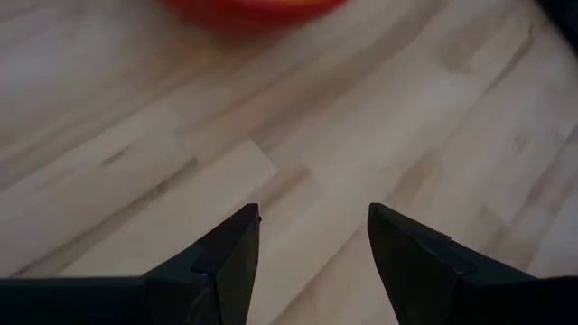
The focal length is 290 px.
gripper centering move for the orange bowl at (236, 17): 0.051 m to the left, 0.085 m up.
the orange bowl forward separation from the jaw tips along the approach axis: 0.141 m.
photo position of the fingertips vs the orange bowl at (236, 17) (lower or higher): Lower.
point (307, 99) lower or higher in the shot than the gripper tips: Higher.
